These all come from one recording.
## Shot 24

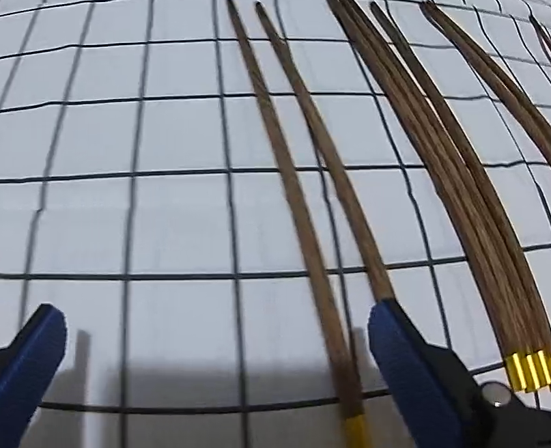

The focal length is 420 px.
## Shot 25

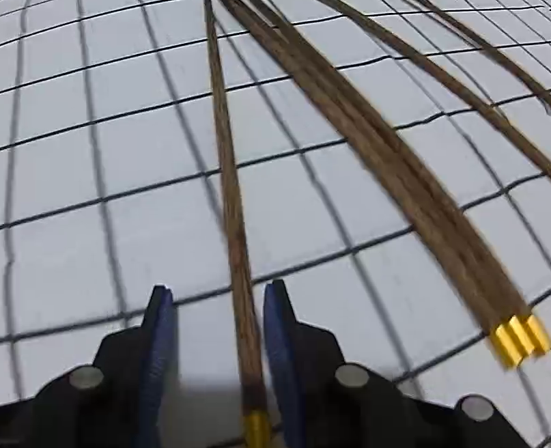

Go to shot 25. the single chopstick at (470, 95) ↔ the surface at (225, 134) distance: 0.13 m
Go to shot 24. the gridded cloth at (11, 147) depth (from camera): 0.17 m
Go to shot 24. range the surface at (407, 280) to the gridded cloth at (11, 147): 0.18 m
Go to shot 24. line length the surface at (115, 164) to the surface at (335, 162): 0.09 m
